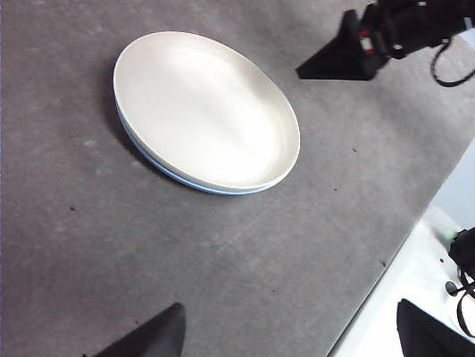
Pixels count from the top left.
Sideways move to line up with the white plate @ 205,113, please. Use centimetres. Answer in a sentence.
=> With respect to the gripper tips, the lateral displacement of the white plate @ 205,113 is 9.8 centimetres to the left.
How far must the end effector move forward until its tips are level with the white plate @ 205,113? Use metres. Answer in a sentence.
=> Projected onto the approach axis, the distance from the fingertips to the white plate @ 205,113 comes to 0.360 metres.
